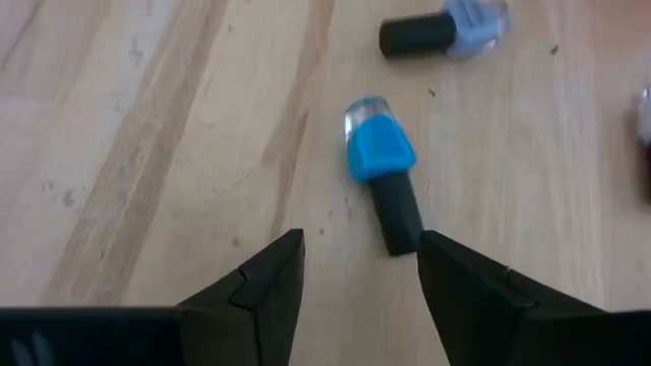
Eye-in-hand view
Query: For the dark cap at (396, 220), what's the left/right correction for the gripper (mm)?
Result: Roughly 15 mm right for the dark cap at (396, 220).
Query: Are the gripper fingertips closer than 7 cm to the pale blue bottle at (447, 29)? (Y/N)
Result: N.
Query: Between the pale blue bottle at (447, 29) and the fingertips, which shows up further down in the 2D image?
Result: The fingertips are further down in the 2D image.
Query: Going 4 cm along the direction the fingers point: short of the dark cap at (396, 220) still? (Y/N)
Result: N.
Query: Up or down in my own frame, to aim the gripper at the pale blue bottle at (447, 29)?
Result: For pointing at the pale blue bottle at (447, 29), the required vertical shift in gripper coordinates is up.
